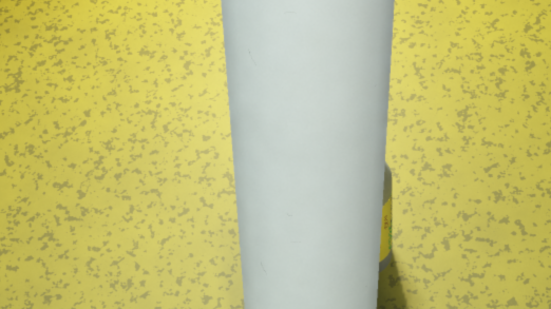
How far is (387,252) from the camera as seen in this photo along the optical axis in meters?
1.109

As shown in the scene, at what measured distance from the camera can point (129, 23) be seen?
1.307 m

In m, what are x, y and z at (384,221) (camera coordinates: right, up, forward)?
(0.083, -0.051, 1.072)

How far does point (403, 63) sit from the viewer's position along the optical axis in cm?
125.3

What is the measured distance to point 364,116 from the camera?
0.626 meters

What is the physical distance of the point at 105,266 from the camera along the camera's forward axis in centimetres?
114.1

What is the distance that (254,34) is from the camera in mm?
582

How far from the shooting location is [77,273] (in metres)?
1.138

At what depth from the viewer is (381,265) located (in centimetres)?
111.3

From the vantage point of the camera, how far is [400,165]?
1184mm

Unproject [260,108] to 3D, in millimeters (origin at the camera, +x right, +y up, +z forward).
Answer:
(-7, 20, 617)
